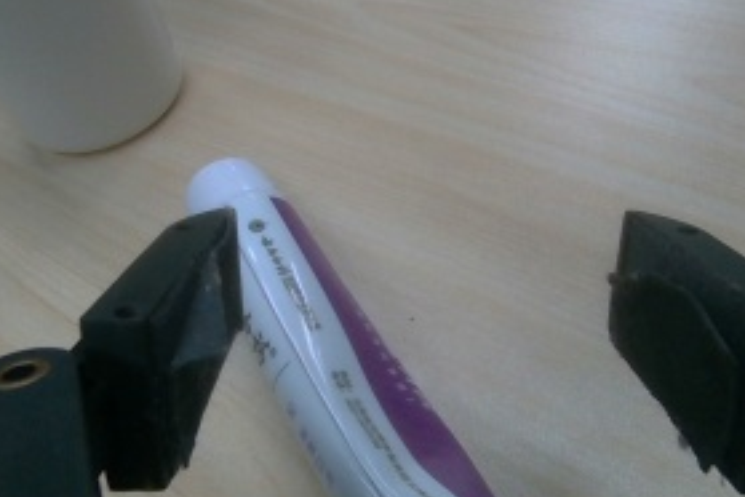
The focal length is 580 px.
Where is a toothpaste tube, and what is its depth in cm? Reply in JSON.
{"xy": [391, 463], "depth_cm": 11.4}
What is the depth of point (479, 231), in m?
0.183
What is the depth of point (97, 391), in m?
0.068
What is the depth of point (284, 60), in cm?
25.1
